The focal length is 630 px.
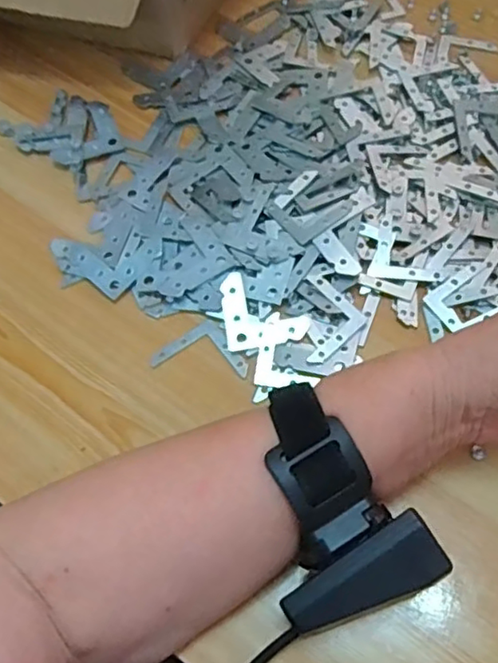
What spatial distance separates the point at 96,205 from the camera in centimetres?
41.2

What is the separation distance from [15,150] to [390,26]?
28.7 cm

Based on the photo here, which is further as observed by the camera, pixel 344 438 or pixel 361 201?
pixel 361 201

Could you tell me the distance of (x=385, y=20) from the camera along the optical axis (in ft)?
1.581

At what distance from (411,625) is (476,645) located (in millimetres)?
29

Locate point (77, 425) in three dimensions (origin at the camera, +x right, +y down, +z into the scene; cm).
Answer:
(-9.2, 5.1, 34.1)

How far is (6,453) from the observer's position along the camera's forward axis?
34.4 cm

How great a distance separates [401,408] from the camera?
0.834 ft

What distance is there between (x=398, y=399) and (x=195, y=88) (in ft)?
0.988

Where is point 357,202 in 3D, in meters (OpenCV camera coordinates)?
(0.066, -0.078, 0.382)

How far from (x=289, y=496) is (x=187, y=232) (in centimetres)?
19.4

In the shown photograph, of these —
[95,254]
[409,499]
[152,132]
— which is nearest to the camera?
[409,499]

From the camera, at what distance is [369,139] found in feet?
1.357

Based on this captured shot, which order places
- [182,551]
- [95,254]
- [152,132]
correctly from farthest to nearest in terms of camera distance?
1. [152,132]
2. [95,254]
3. [182,551]

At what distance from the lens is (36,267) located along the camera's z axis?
394 mm

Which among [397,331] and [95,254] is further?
[95,254]

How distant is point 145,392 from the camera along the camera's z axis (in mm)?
346

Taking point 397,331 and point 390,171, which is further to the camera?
point 390,171

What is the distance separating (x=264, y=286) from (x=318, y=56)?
208mm

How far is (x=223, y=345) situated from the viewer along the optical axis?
13.86 inches

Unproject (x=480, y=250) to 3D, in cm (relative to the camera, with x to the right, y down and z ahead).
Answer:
(13.7, -4.7, 36.6)

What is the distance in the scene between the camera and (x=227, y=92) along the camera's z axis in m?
0.453

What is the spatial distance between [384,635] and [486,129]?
0.319m
